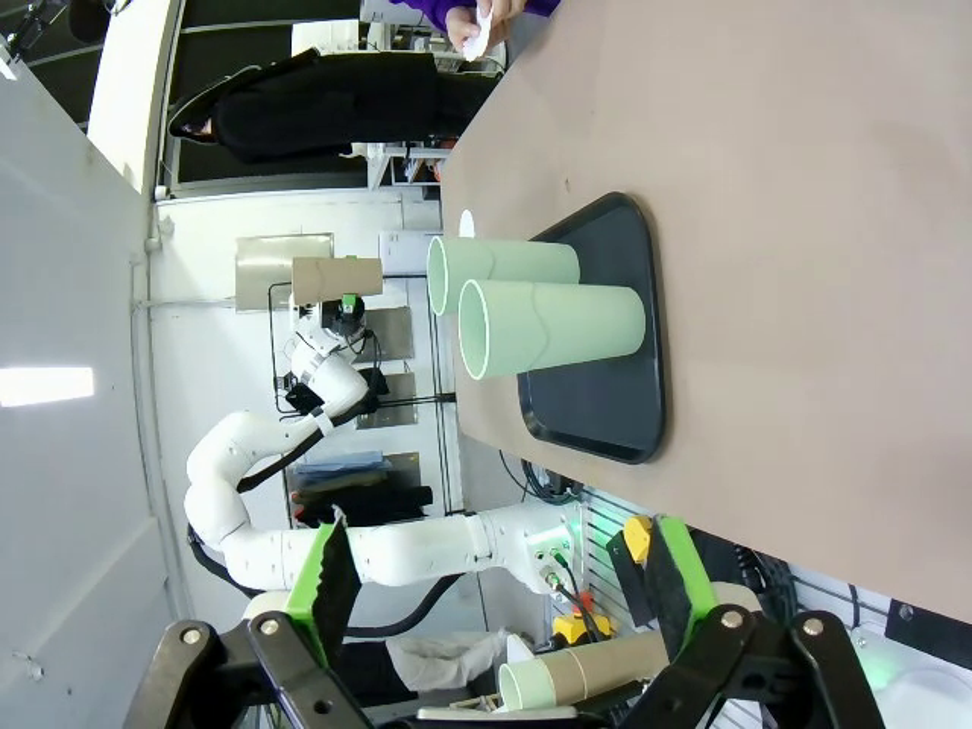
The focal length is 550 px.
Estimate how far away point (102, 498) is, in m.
2.773
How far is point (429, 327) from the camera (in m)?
4.341
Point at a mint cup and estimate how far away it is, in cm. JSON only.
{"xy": [457, 258], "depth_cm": 54.8}
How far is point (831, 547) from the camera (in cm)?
30.3
